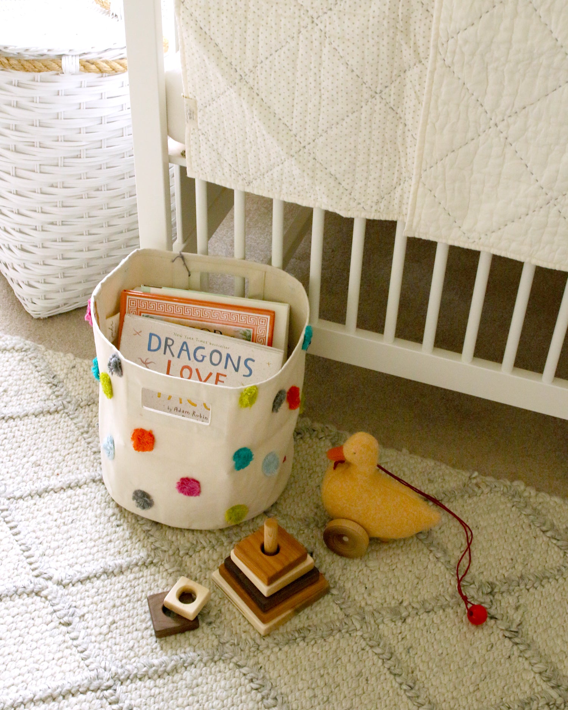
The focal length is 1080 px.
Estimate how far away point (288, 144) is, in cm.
143.2
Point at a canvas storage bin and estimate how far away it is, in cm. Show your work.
Position in the image: (182, 443)
Edge pixels: (191, 255), (202, 528)
Span in pixels = √((202 − 191)² + (528 − 255)²) = 273 px
True span ≈ 36.7 cm
Depth = focal length × true span / span in pixels = 1080 × 36.7 / 273 = 145.2 cm
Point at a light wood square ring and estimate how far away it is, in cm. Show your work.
Position in the image: (192, 605)
Edge pixels: (164, 601), (210, 594)
Span in pixels = √((210 − 164)² + (601 − 594)²) = 47 px
True span ≈ 6.0 cm
Depth = focal length × true span / span in pixels = 1080 × 6.0 / 47 = 137.9 cm
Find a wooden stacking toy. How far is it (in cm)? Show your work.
Position in the image: (270, 578)
Edge pixels: (229, 555), (316, 601)
Span in pixels = √((316 − 229)² + (601 − 555)²) = 98 px
True span ≈ 12.6 cm
Depth = focal length × true span / span in pixels = 1080 × 12.6 / 98 = 138.9 cm
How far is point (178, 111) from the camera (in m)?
1.496
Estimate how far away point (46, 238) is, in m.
1.789
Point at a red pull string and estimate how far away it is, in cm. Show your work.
Position in the image: (471, 608)
Edge pixels: (378, 464), (485, 620)
Span in pixels = √((485 − 378)² + (620 − 464)²) = 189 px
True span ≈ 24.4 cm
Depth = focal length × true span / span in pixels = 1080 × 24.4 / 189 = 139.4 cm
